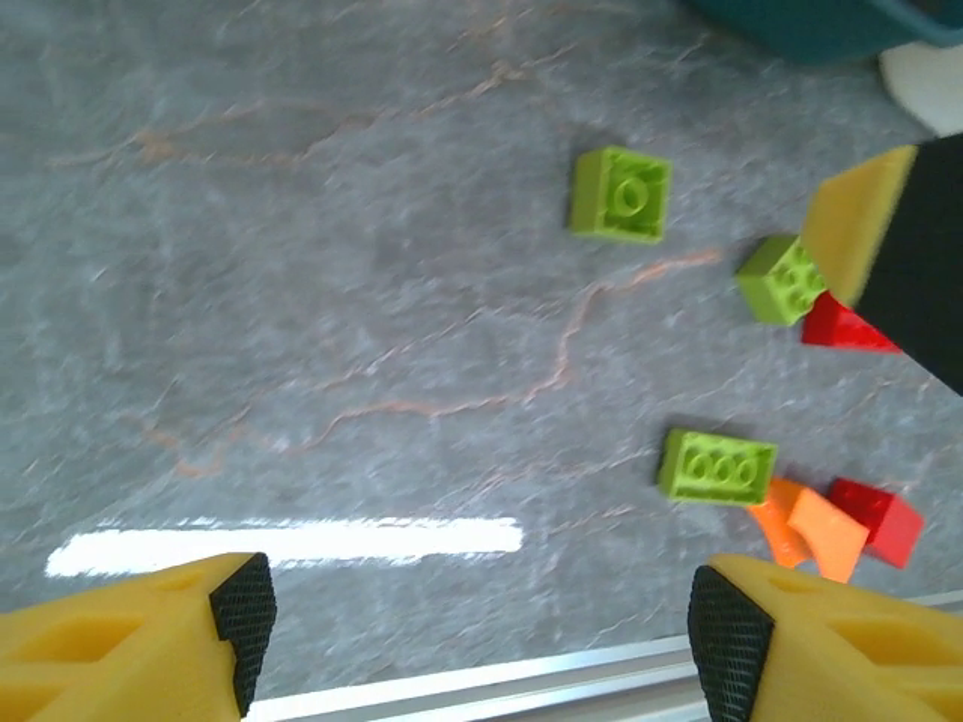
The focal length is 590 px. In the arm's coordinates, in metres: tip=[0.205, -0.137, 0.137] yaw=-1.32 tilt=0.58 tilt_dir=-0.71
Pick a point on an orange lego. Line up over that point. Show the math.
Orange lego: at (813, 530)
Where the gripper would land: (312, 422)
Error right in the image ~ 0.230 m
Error up in the image ~ -0.077 m
Image right, in the arm's axes = (cos(yaw), sin(yaw)) = (cos(-1.32), sin(-1.32)) = (0.248, -0.969)
Image up, in the arm's axes = (-sin(yaw), cos(yaw)) = (0.969, 0.248)
Move = error right * image right + error up * image up = 0.230 * (0.248, -0.969) + (-0.077) * (0.969, 0.248) = (-0.018, -0.242) m
Target = tip + move = (0.205, -0.137) + (-0.018, -0.242) = (0.187, -0.379) m
Distance to move = sqrt((-0.018)**2 + (-0.242)**2) = 0.243 m
Lined up already (within 0.02 m)? 0.243 >= 0.02, so no
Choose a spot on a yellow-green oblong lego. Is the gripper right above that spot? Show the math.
Yellow-green oblong lego: at (718, 465)
Where the gripper would land: (312, 422)
Error right in the image ~ 0.186 m
Error up in the image ~ -0.041 m
Image right, in the arm's axes = (cos(yaw), sin(yaw)) = (cos(-1.32), sin(-1.32)) = (0.248, -0.969)
Image up, in the arm's axes = (-sin(yaw), cos(yaw)) = (0.969, 0.248)
Move = error right * image right + error up * image up = 0.186 * (0.248, -0.969) + (-0.041) * (0.969, 0.248) = (0.006, -0.190) m
Target = tip + move = (0.205, -0.137) + (0.006, -0.190) = (0.211, -0.327) m
Distance to move = sqrt(0.006**2 + (-0.190)**2) = 0.190 m
Lined up (within 0.02 m)? 0.190 >= 0.02, so no
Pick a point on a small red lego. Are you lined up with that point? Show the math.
Small red lego: at (880, 519)
Where the gripper would land: (312, 422)
Error right in the image ~ 0.286 m
Error up in the image ~ -0.083 m
Image right, in the arm's axes = (cos(yaw), sin(yaw)) = (cos(-1.32), sin(-1.32)) = (0.248, -0.969)
Image up, in the arm's axes = (-sin(yaw), cos(yaw)) = (0.969, 0.248)
Move = error right * image right + error up * image up = 0.286 * (0.248, -0.969) + (-0.083) * (0.969, 0.248) = (-0.009, -0.298) m
Target = tip + move = (0.205, -0.137) + (-0.009, -0.298) = (0.196, -0.435) m
Distance to move = sqrt((-0.009)**2 + (-0.298)**2) = 0.298 m
Lined up (within 0.02 m)? 0.298 >= 0.02, so no
